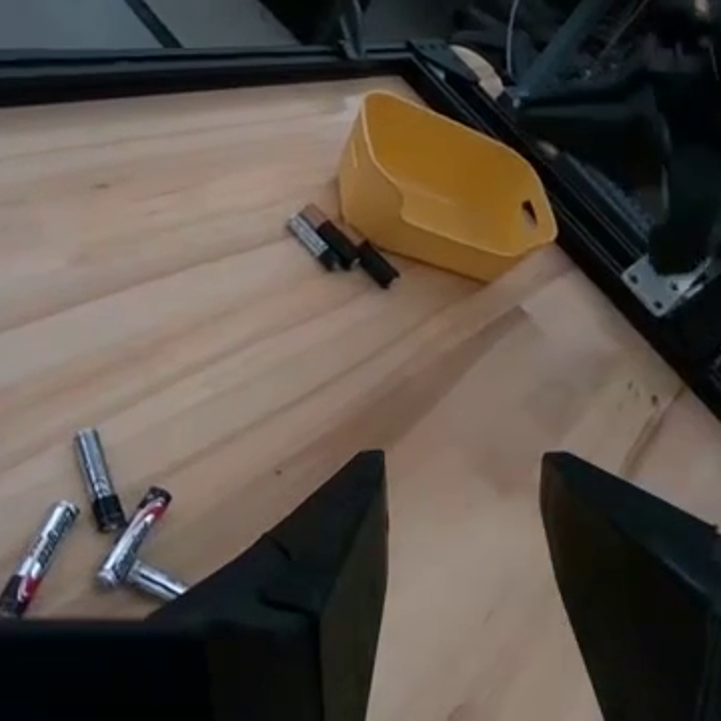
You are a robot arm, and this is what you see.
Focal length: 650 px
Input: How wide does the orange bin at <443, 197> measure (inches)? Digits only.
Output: 6.2
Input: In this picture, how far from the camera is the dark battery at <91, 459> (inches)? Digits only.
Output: 10.4
